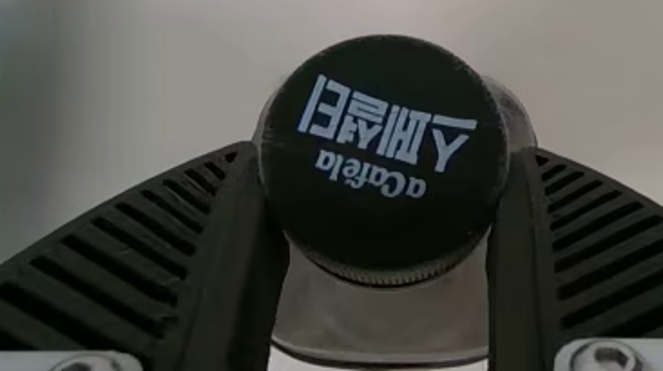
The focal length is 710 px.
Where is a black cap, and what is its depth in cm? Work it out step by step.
Location: (384, 136)
Opposite edges: (383, 37), (383, 285)
Size in the image = 285 − 37 = 248 px
Real size ≈ 4.0 cm
Distance from the camera = focal length × real size ÷ size in the image = 710 × 4.0 ÷ 248 = 11.5 cm
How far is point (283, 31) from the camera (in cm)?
29.6
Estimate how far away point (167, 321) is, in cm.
8.3
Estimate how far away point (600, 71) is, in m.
0.296
